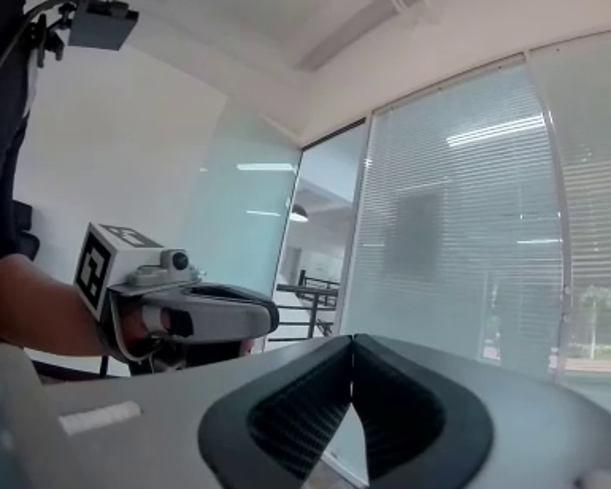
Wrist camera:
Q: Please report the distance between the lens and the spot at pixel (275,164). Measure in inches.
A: 77
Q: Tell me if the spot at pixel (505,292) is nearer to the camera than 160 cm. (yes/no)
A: Yes.
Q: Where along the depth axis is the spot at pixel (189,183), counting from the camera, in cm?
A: 158
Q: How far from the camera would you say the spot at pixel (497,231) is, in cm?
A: 73
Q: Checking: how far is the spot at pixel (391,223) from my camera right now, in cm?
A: 117
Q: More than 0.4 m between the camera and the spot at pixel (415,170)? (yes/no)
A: Yes.
